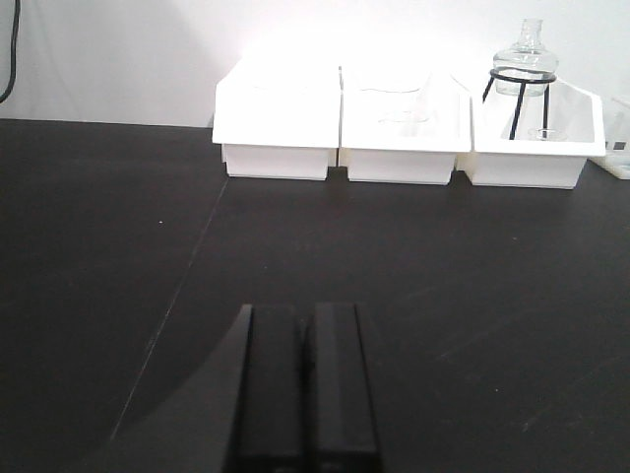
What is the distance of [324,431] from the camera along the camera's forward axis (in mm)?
77

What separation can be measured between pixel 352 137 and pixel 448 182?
14.3 centimetres

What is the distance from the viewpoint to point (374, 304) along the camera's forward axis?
400 millimetres

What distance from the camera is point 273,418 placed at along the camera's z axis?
0.256 feet

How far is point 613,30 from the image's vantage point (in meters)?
0.732

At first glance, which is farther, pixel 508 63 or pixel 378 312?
pixel 508 63

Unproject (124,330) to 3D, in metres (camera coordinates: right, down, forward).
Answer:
(-0.134, 0.086, 0.366)

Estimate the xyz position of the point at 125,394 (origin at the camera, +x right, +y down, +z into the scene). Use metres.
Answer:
(-0.114, 0.115, 0.313)

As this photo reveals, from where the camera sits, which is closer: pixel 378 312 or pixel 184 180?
pixel 378 312

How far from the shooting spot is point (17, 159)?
0.664 meters

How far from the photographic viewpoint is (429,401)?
0.314 m

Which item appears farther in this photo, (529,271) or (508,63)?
(508,63)

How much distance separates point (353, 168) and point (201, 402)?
1.825 ft

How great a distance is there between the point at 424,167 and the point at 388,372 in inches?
21.67

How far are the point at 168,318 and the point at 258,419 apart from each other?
0.319m

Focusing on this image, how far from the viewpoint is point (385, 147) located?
589mm

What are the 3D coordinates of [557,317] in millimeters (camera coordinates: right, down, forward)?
(204, 82, 393)

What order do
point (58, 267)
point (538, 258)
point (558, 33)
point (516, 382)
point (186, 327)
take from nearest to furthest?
point (516, 382) < point (186, 327) < point (58, 267) < point (538, 258) < point (558, 33)

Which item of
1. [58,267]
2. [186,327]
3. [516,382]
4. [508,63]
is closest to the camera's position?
[516,382]

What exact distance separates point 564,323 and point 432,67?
49.9 centimetres

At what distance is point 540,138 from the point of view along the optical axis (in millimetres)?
672

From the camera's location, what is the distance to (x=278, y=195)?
0.584m

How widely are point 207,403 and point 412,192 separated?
0.550m
